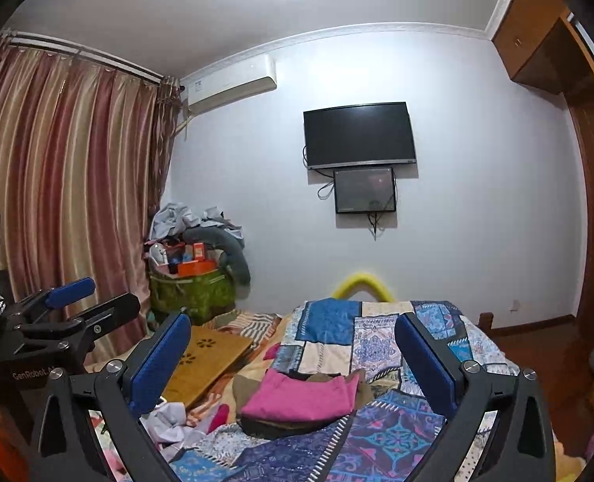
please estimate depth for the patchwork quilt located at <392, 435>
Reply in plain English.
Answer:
31 cm, roughly.
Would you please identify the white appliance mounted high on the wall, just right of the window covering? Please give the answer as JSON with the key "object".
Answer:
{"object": "air conditioner"}
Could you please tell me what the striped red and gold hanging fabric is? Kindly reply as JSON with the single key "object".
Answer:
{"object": "curtain"}
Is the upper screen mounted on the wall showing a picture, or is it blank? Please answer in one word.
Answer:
Blank
